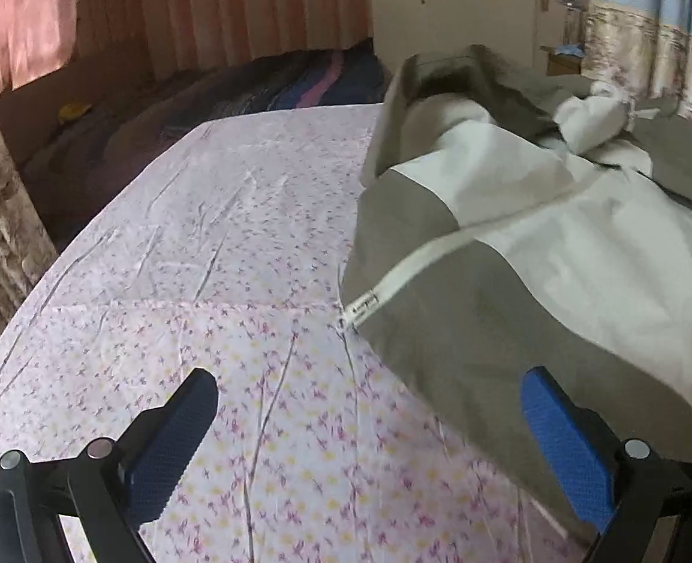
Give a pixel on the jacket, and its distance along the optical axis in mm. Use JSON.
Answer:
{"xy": [577, 268], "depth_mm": 188}

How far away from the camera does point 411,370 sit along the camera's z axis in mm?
175

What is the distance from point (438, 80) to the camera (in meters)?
0.311

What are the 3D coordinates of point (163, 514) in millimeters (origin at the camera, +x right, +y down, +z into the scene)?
(-88, 110, 134)

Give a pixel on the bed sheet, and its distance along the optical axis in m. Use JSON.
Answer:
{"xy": [199, 244], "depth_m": 0.297}

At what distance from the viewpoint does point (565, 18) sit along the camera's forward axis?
5.951 feet

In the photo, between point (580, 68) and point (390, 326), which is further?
point (580, 68)

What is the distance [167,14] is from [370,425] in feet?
12.486

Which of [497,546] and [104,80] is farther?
[104,80]

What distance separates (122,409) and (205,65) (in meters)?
3.575

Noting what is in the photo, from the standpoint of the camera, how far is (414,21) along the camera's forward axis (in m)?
2.066

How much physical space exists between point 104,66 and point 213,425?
11.074ft

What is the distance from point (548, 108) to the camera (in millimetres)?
311

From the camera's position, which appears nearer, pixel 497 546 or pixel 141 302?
pixel 497 546

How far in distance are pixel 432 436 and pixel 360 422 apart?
0.114 ft

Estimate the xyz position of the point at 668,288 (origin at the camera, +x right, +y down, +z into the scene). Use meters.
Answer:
(0.207, 0.007, 0.171)

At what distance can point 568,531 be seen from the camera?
0.110 meters

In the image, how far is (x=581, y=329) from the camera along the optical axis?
169 millimetres

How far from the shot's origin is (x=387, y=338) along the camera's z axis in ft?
0.616
